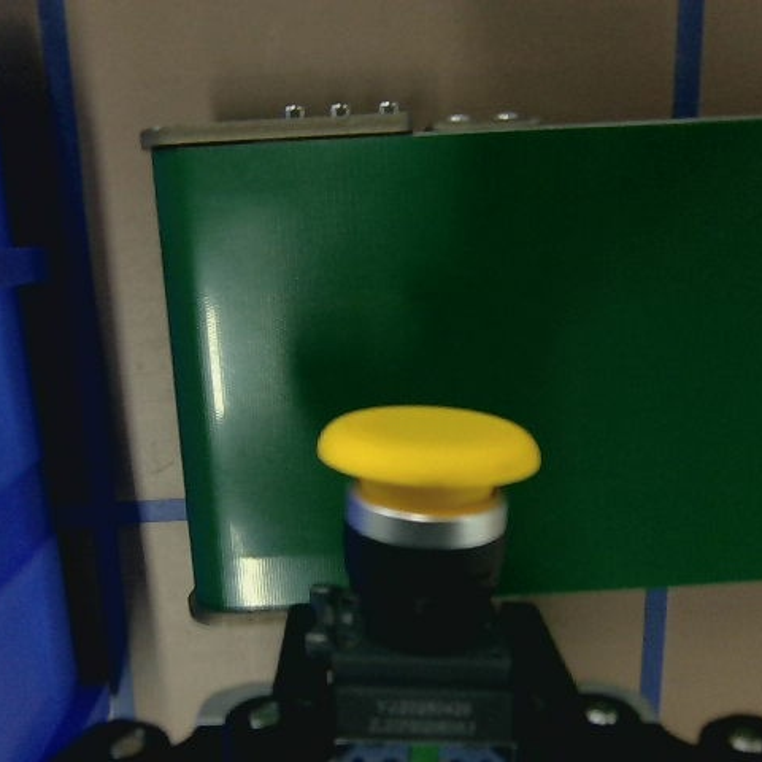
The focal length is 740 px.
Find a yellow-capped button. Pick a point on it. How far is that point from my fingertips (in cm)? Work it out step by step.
Where the fingertips would meet: at (423, 648), depth ≈ 16.0 cm
Yellow-capped button: at (427, 459), depth ≈ 14.2 cm
Forward = object depth - fingertip depth = 14.2 - 16.0 = -1.8 cm
Right of the fingertips ≈ -0.1 cm
Down from the fingertips ≈ -4.3 cm
Distance = √(forward² + right² + down²) = √((-1.8)² + (-0.1)² + (-4.3)²) = 4.7 cm
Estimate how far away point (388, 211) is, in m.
0.224
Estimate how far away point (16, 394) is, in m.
0.281
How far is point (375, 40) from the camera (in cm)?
27.7
